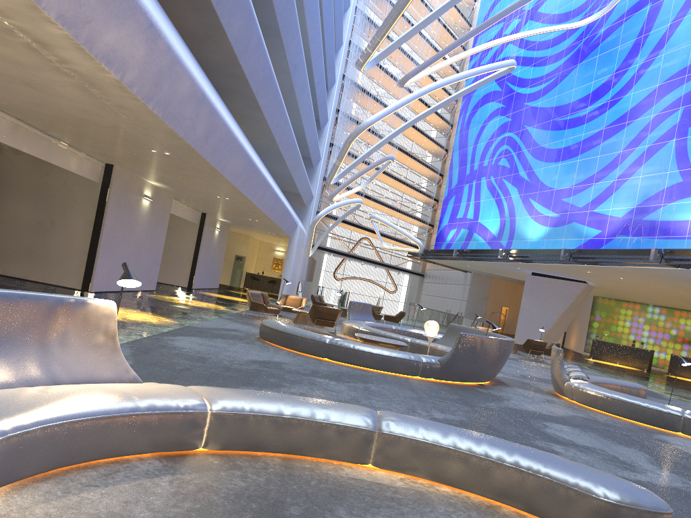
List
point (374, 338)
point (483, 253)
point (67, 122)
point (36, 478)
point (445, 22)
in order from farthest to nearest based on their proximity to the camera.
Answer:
point (445, 22) > point (483, 253) > point (374, 338) > point (67, 122) > point (36, 478)

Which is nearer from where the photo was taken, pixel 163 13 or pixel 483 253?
pixel 163 13

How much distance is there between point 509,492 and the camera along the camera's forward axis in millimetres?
4472

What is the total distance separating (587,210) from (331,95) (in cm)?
1920

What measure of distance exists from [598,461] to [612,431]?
2.66m

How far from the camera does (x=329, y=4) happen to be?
27.9m

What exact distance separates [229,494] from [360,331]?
12.5 metres

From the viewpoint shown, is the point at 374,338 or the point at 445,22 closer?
the point at 374,338

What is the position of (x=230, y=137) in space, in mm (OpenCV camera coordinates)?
(-2468, -3037, 12830)

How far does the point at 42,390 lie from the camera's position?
12.5ft

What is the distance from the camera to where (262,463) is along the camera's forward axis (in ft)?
14.8

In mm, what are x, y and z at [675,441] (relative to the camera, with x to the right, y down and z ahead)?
(5159, 2537, 9360)

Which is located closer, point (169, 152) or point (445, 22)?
point (169, 152)

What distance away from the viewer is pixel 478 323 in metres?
41.0

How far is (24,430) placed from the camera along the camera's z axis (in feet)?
10.6

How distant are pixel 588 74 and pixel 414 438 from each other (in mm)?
28868

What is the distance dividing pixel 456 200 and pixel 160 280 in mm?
21123

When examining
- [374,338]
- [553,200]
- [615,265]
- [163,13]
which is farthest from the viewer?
[553,200]

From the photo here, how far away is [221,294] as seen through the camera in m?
26.9

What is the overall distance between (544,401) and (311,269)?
134 feet

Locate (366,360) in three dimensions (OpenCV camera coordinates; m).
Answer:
(0.38, 1.46, 10.79)

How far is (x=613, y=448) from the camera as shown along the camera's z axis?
306 inches

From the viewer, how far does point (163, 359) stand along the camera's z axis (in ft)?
26.3
